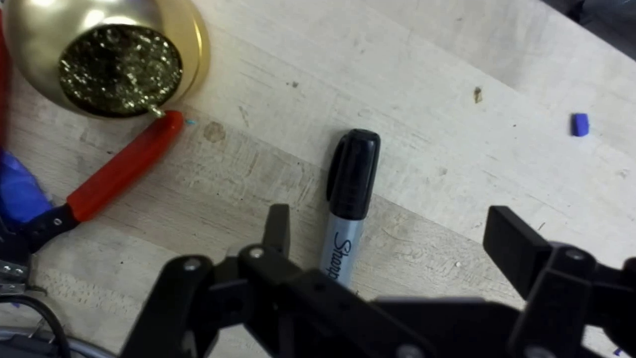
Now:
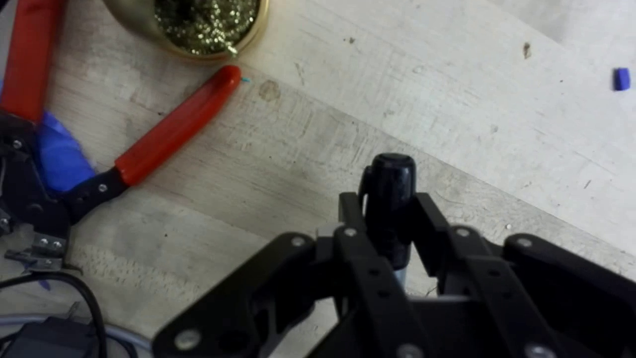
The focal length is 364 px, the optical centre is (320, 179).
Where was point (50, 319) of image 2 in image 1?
[15, 337]
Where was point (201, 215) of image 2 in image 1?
[154, 245]
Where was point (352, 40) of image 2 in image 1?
[295, 84]
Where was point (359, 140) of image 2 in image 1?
[305, 180]
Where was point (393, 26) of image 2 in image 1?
[336, 71]
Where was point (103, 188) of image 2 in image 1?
[58, 222]
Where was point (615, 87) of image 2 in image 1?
[572, 133]
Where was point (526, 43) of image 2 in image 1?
[477, 87]
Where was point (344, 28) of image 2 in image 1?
[286, 72]
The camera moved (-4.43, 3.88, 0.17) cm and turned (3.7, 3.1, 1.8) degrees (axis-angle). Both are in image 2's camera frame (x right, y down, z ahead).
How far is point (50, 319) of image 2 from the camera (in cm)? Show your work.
In image 1: (15, 337)
Lens distortion: small
With the camera's turn undone = (15, 337) rotated by (-3.7, -3.1, -1.8) degrees = (-25, 385)
Parallax in x = -25 − 50 = -75 px
Pixels from centre = -25 − 320 = -345 px
Depth = (focal length × move right − pixels from centre × move ahead) ÷ parallax = (364 × (-4.43) − (-345) × 0.17) ÷ (-75) = (-1612.52 − (-58.65)) ÷ (-75) = -1553.87 ÷ (-75) = 20.7 cm
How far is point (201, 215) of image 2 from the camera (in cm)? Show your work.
In image 1: (154, 245)
Lens distortion: small
With the camera's turn undone = (154, 245) rotated by (-3.7, -3.1, -1.8) degrees = (130, 277)
Parallax in x = 130 − 201 = -71 px
Pixels from centre = 130 − 320 = -190 px
Depth = (focal length × move right − pixels from centre × move ahead) ÷ parallax = (364 × (-4.43) − (-190) × 0.17) ÷ (-71) = (-1612.52 − (-32.3)) ÷ (-71) = -1580.22 ÷ (-71) = 22.3 cm
